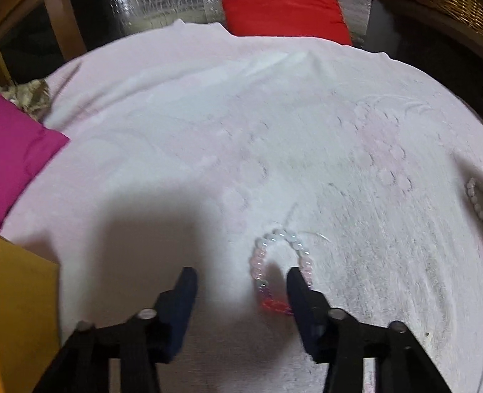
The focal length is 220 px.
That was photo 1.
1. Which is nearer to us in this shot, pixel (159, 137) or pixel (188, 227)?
pixel (188, 227)
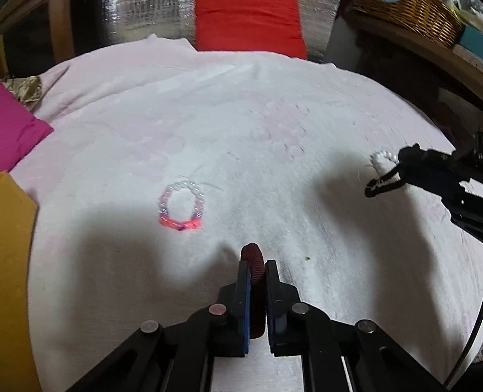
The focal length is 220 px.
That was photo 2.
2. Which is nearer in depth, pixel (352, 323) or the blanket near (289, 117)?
pixel (352, 323)
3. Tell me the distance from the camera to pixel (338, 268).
149 mm
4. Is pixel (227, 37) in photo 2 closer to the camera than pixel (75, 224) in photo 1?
no
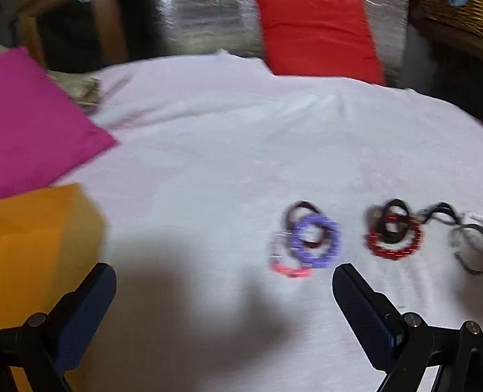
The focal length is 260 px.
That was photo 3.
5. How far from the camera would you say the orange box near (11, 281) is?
183 mm
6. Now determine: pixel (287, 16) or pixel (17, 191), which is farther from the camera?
pixel (287, 16)
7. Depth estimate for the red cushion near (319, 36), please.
668 mm
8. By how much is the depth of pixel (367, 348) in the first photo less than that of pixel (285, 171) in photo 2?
154 mm
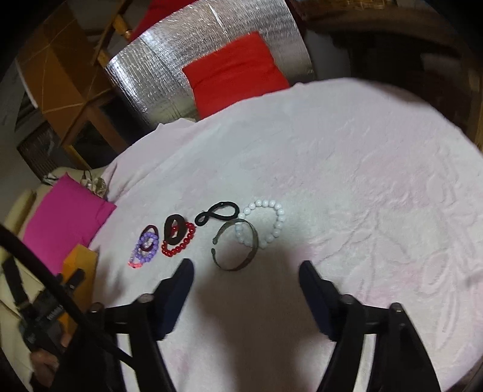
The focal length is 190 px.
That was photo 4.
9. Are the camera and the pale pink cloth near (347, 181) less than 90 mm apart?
no
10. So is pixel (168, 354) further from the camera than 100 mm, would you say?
yes
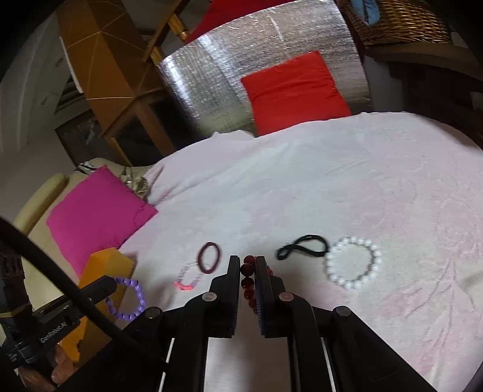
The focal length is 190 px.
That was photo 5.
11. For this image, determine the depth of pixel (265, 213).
297 mm
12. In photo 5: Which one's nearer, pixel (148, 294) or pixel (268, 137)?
pixel (148, 294)
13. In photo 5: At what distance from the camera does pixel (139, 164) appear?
959 mm
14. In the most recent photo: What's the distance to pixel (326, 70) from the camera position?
563 mm
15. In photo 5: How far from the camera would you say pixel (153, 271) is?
319 mm
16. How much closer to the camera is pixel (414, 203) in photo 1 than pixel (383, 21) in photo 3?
565 mm
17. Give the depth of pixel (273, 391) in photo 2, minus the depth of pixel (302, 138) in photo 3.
-264 mm
